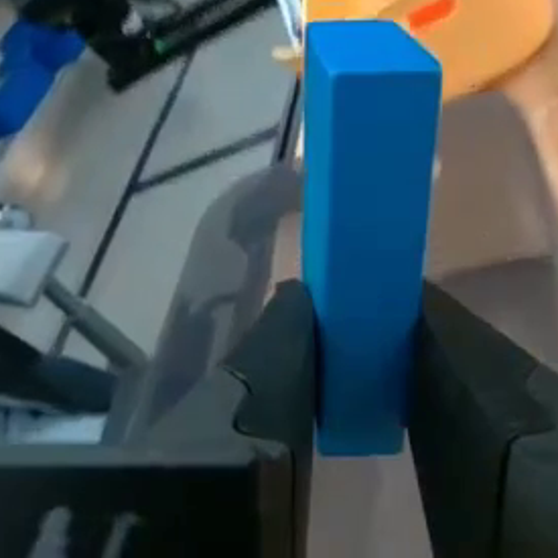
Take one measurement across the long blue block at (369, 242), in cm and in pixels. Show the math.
Physical size ≈ 6.1 cm
Opposite edges: (367, 453), (372, 21)
Apparent size = √((372 - 367)² + (453 - 21)²) = 432 px
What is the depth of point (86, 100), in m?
3.752
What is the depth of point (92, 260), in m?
2.391
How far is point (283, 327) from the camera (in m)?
0.085
